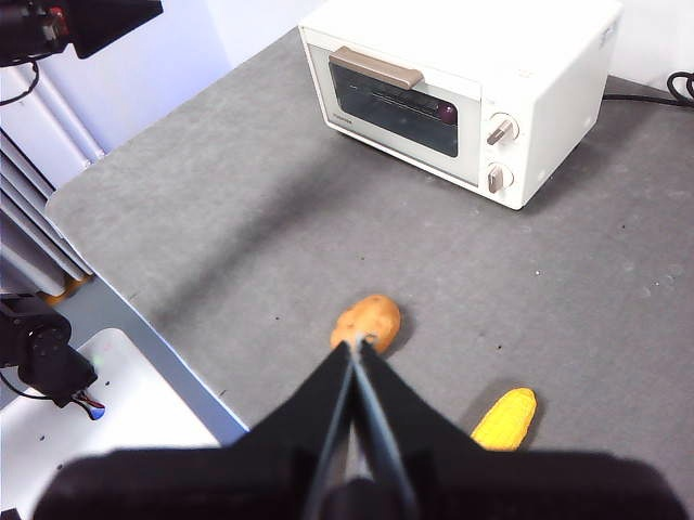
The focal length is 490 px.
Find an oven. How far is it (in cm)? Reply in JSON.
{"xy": [477, 44], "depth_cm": 56.9}
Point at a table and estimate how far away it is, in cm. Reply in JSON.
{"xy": [218, 195], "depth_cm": 79.0}
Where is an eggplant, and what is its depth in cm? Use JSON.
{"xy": [447, 112], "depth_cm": 60.1}
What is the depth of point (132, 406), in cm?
59.0
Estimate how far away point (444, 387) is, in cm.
54.2
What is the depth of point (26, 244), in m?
1.516
